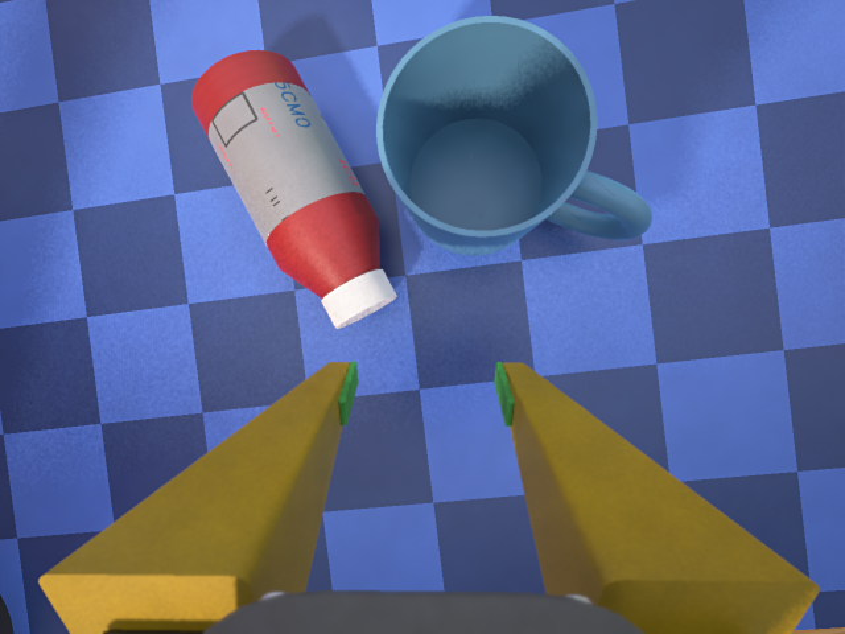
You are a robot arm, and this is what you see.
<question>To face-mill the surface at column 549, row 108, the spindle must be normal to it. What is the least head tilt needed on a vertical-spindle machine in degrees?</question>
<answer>88</answer>
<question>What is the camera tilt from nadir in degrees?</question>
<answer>5</answer>
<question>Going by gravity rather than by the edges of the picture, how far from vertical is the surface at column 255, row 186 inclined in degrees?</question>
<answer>62</answer>
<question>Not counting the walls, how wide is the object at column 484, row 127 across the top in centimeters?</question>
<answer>6.7</answer>
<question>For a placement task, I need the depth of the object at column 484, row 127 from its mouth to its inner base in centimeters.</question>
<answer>6.2</answer>
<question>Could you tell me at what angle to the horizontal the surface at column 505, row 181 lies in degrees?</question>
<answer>0</answer>
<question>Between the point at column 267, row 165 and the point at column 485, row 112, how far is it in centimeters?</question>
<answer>10.1</answer>
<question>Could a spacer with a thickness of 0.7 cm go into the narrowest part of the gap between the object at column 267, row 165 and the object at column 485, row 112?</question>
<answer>yes</answer>
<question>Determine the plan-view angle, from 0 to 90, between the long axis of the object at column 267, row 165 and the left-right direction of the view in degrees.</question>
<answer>61</answer>
